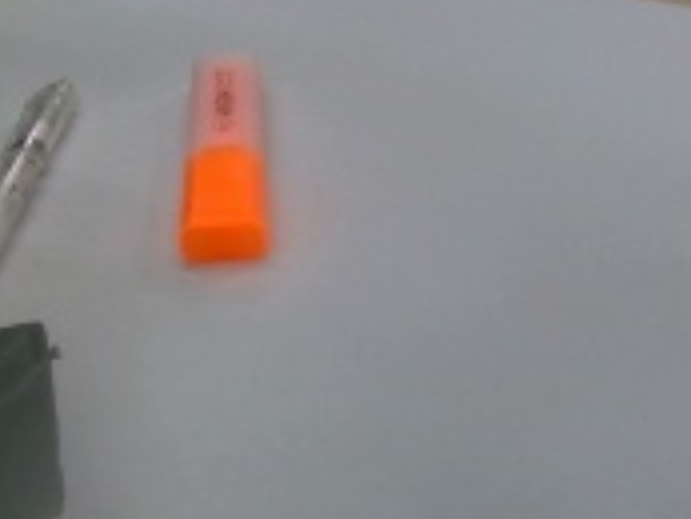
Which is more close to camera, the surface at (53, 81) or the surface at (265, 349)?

surface at (265, 349)

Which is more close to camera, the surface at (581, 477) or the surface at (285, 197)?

surface at (581, 477)

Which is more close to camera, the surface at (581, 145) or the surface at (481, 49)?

surface at (581, 145)

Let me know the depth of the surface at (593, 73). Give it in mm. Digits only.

339

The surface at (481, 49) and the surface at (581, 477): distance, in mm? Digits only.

227

